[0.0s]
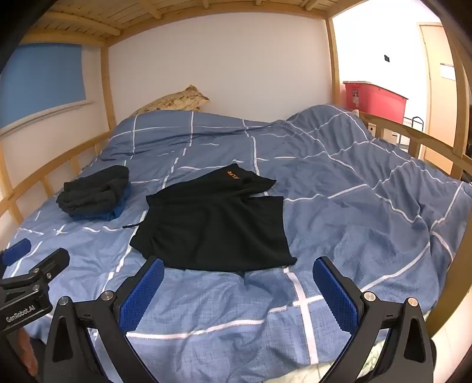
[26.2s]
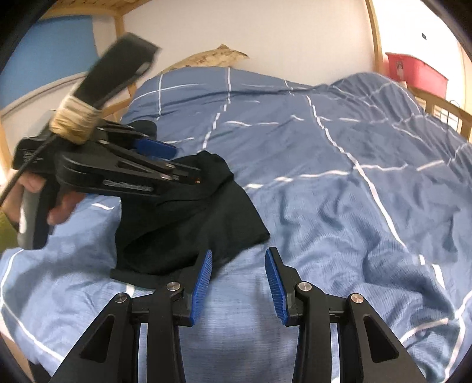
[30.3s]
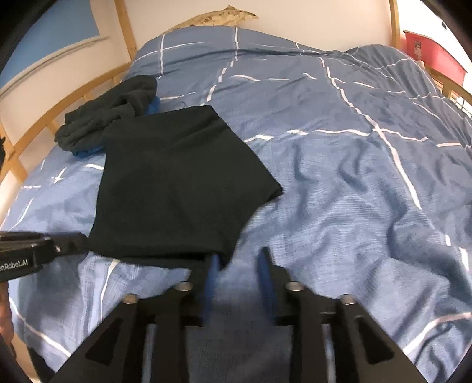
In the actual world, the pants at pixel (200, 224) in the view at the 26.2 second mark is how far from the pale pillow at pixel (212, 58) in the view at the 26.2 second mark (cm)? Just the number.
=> 92.5
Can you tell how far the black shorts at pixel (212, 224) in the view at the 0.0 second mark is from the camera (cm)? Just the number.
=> 37.7
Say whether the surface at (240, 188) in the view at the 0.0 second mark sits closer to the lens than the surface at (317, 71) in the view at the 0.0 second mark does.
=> yes
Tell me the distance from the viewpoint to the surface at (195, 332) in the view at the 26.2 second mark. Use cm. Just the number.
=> 11.0
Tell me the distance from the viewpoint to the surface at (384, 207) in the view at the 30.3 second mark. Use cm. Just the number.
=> 13.1
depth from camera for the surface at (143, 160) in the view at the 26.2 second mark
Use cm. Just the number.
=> 12.3
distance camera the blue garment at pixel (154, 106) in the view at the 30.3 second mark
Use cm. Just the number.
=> 35.0
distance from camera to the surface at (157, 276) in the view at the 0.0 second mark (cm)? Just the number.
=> 9.4
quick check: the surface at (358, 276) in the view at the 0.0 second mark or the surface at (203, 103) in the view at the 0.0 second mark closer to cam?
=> surface at (358, 276) in the view at the 0.0 second mark
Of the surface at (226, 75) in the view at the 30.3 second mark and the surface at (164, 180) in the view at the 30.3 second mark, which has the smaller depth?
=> surface at (164, 180) in the view at the 30.3 second mark
